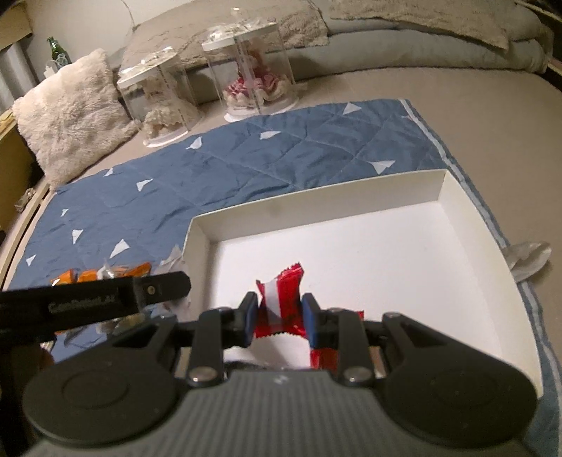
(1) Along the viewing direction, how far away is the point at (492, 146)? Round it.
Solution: Looks like 36 centimeters.
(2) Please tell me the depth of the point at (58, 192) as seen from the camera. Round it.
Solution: It's 56 centimeters away.
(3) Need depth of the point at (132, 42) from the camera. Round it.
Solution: That's 66 centimeters.
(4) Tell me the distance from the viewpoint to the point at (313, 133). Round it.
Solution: 45 centimeters, roughly.
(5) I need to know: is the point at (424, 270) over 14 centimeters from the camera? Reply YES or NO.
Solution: YES
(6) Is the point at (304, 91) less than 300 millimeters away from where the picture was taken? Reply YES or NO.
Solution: NO
